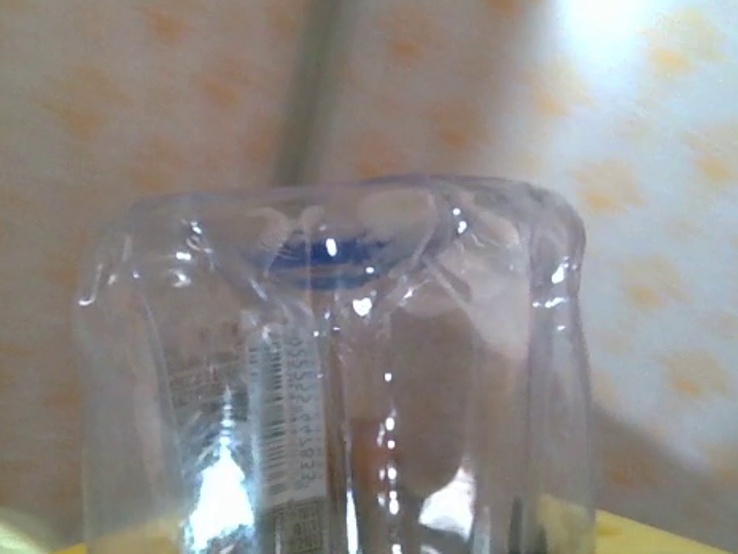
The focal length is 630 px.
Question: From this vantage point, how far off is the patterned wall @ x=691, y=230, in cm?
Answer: about 52.0 centimetres

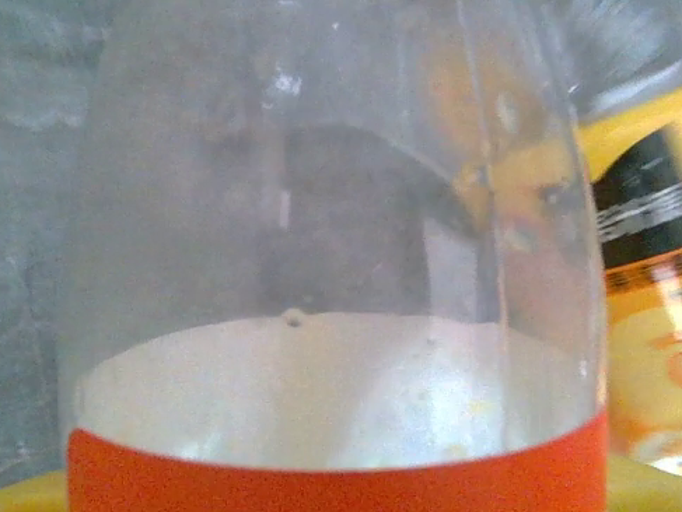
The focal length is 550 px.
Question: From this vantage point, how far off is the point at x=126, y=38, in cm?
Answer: about 13.0 centimetres

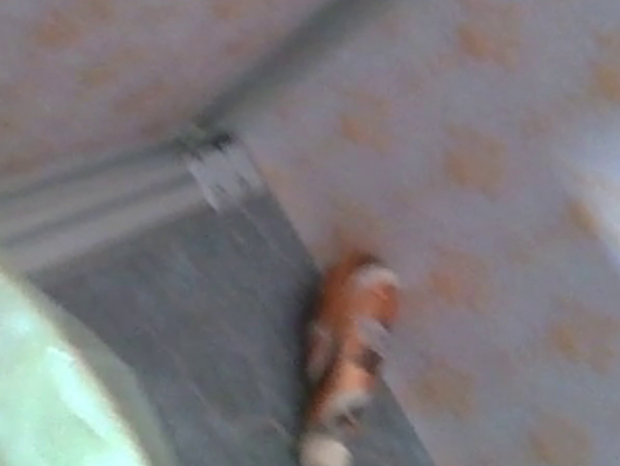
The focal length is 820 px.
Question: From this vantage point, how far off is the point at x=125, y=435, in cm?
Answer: about 17.3 centimetres

